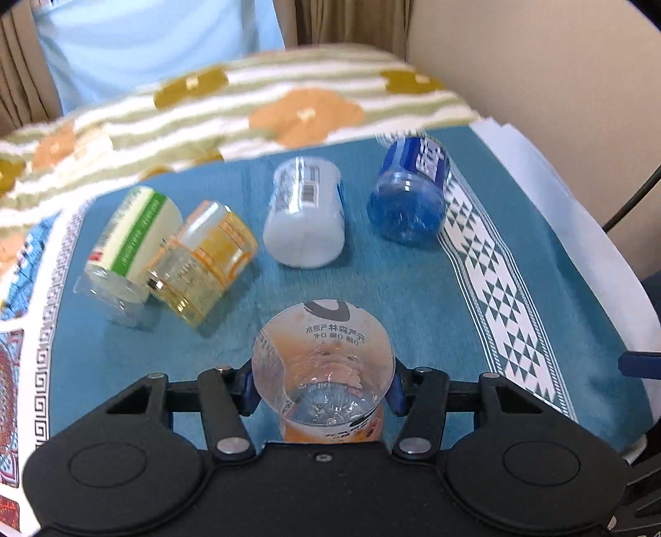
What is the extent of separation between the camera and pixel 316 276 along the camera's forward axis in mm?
246

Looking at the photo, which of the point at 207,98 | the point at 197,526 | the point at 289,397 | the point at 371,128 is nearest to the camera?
the point at 197,526

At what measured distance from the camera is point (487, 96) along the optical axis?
29.77 inches

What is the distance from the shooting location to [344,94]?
2.384 feet

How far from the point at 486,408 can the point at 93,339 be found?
0.29 meters

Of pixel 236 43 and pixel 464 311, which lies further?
pixel 236 43

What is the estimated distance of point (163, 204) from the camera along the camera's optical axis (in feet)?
0.75

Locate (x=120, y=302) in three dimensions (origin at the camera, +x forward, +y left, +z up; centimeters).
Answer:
(20.9, 16.3, -1.3)

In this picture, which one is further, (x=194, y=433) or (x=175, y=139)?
(x=175, y=139)

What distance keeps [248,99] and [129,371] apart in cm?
78.4

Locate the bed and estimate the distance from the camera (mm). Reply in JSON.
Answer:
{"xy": [289, 103], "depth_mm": 704}

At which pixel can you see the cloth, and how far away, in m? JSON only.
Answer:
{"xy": [413, 298], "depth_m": 0.237}

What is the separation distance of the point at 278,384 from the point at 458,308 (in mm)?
174

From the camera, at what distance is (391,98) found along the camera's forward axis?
2.338ft

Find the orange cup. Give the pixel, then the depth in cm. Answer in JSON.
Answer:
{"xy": [324, 372], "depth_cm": 11.7}

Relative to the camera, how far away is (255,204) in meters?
0.29

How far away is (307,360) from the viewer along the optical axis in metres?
0.12

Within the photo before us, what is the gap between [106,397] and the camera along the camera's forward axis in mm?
196

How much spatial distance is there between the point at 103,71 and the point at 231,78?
0.81m

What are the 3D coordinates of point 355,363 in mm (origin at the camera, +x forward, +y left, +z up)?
(118, -12, -30)
